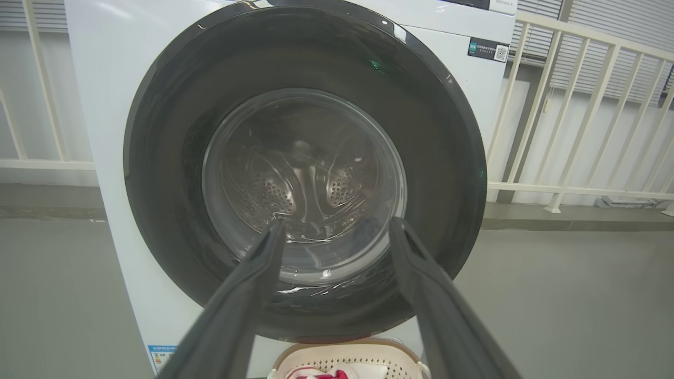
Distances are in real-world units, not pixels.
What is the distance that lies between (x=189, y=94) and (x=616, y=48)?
1.92 m

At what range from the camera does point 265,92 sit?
343 mm

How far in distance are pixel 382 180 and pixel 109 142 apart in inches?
15.93

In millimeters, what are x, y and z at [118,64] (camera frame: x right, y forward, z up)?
(-287, 315, 183)

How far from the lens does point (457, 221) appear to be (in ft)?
1.15

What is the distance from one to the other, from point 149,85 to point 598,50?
77.04 inches

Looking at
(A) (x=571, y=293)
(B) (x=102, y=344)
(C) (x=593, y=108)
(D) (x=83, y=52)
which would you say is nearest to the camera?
(D) (x=83, y=52)

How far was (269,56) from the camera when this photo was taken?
0.30m

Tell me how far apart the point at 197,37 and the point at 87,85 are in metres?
0.17

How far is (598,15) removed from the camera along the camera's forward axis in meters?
1.24

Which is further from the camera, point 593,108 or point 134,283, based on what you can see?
point 593,108

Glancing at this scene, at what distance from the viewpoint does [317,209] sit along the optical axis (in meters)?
0.47

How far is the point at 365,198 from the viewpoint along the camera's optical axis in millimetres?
446

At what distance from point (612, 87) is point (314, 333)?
6.740 ft

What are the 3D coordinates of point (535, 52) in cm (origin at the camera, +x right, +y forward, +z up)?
(102.8, 128.4, 80.0)

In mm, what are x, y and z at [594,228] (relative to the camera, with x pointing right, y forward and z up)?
(1611, 1550, -152)

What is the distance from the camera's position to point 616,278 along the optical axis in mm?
1093

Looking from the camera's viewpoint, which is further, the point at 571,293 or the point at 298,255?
the point at 571,293

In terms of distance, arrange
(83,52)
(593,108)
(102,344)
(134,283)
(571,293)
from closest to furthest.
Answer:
(83,52), (134,283), (102,344), (571,293), (593,108)

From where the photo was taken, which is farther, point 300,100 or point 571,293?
point 571,293

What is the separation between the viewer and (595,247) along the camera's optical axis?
1352mm

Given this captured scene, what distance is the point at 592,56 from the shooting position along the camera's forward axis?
1.26 metres

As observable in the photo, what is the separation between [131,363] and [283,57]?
758 millimetres
